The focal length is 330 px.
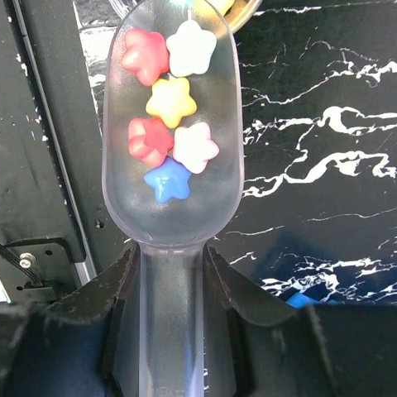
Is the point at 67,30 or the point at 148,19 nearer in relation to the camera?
the point at 148,19

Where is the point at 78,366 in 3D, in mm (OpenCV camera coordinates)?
(-20, 28, 53)

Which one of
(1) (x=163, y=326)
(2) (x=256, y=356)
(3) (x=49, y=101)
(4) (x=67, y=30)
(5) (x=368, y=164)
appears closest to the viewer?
(2) (x=256, y=356)

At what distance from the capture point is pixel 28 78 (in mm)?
216

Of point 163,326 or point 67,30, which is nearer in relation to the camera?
point 163,326

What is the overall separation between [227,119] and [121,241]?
7.99 inches

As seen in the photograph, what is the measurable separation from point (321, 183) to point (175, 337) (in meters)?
0.21

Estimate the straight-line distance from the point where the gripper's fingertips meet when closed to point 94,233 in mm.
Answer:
176

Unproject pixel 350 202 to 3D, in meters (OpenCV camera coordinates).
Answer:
(0.137, 0.003, 0.303)

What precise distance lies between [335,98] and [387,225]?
0.15 m

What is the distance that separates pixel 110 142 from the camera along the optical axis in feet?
0.44

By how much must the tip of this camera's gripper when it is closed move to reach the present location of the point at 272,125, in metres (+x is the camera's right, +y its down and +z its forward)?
(0.069, -0.077, 0.107)

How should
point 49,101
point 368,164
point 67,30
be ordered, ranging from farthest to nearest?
point 368,164, point 49,101, point 67,30

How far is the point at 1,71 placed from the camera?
0.21 meters

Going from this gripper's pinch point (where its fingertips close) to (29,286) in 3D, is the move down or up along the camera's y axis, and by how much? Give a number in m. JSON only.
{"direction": "down", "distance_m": 0.065}

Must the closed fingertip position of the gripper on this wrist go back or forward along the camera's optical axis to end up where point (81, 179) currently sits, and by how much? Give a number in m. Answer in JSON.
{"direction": "forward", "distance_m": 0.116}

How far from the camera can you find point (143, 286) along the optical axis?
13.0 cm

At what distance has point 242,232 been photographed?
12.09 inches

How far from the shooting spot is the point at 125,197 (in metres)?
0.13

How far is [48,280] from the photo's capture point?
301 millimetres

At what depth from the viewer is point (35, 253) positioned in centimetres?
28.3

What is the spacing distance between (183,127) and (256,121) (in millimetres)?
133

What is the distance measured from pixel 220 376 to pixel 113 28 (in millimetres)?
211

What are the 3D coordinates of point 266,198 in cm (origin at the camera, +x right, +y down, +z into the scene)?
(5.9, 0.0, 29.0)

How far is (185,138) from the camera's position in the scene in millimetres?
131

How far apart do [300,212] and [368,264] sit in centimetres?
11.1

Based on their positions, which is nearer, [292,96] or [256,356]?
[256,356]
